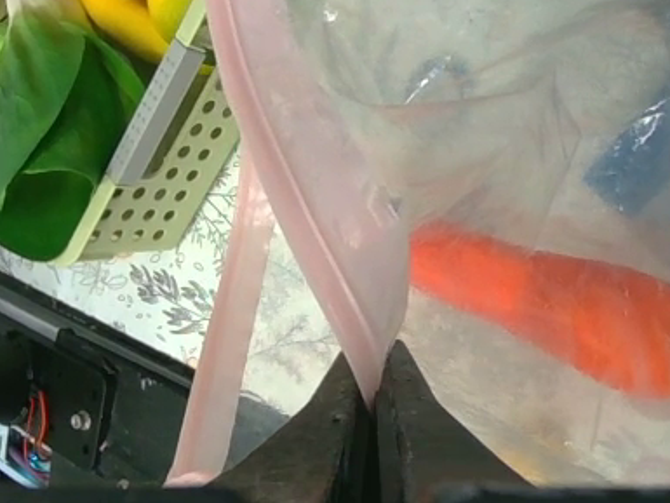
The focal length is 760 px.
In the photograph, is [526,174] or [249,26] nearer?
[249,26]

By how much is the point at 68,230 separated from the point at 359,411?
33.9cm

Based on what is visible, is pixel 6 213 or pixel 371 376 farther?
pixel 6 213

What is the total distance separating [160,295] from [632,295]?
302 millimetres

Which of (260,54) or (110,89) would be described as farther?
(110,89)

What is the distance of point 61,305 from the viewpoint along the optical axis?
1.819 feet

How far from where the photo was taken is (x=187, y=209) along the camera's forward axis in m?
0.46

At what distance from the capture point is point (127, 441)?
0.50 meters

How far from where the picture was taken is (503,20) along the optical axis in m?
0.32

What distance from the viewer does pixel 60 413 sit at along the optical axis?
53.7cm

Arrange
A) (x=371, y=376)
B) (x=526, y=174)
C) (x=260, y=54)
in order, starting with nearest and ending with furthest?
(x=371, y=376) → (x=260, y=54) → (x=526, y=174)

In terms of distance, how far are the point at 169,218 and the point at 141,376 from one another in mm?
115

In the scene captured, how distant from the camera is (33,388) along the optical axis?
546mm

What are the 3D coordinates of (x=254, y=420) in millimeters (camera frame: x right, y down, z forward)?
(-46, 98, 440)

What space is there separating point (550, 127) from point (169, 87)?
0.584 feet

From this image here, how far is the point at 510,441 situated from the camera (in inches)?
13.32

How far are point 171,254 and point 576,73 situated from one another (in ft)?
0.91

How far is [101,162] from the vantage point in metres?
0.39

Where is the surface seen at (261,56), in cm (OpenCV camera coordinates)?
(-1.4, -3.7, 14.5)

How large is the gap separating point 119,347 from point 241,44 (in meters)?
0.40

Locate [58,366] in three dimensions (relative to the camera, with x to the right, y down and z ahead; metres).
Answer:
(-0.193, 0.081, 0.537)

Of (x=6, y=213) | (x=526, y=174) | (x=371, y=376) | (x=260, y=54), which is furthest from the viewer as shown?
(x=6, y=213)

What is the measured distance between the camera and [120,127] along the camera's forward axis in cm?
40.2
